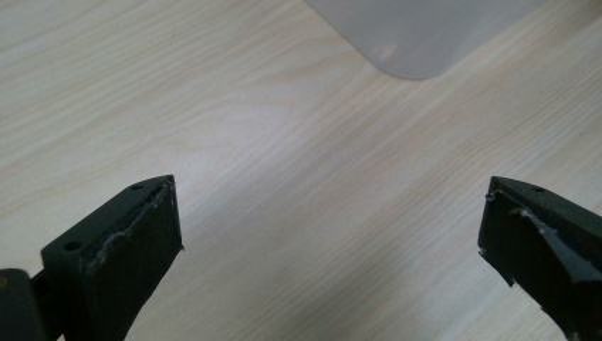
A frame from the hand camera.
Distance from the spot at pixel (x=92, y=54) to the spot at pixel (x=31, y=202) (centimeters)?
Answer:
Best guess: 9.0 centimeters.
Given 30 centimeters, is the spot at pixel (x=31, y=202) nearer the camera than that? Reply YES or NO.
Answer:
YES
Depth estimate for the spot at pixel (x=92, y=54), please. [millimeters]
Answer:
I'd estimate 180 millimeters.
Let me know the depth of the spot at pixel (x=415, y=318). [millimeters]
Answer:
I'd say 127 millimeters.
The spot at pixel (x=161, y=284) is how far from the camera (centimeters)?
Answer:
Roughly 13.3 centimeters from the viewpoint.
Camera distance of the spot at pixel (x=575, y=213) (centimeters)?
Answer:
About 6.6 centimeters.
